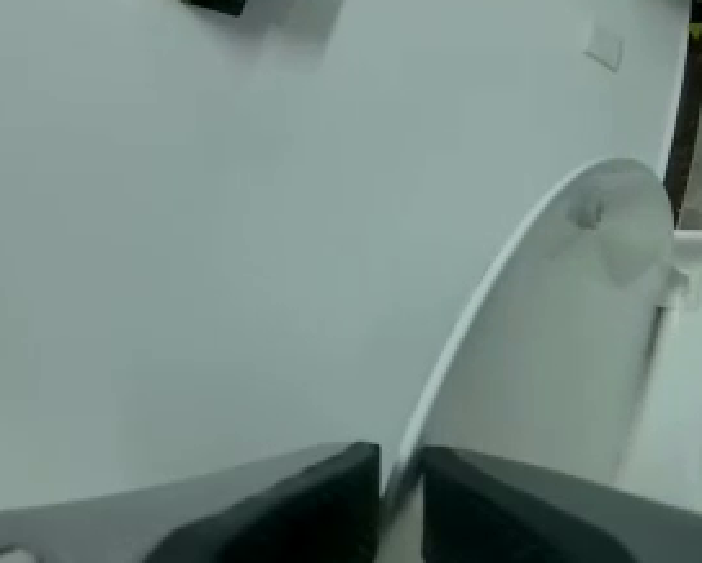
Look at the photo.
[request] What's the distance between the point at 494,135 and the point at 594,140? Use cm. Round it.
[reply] approx. 24 centimeters
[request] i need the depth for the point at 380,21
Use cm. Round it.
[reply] approx. 56 centimeters
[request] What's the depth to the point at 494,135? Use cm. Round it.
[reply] approx. 63 centimeters
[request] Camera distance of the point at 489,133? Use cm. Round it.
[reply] approx. 63 centimeters
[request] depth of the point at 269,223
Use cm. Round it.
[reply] approx. 61 centimeters
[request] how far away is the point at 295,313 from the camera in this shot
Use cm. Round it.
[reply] approx. 65 centimeters
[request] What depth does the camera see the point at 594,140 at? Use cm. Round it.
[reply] approx. 66 centimeters
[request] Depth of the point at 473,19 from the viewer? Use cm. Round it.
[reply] approx. 58 centimeters
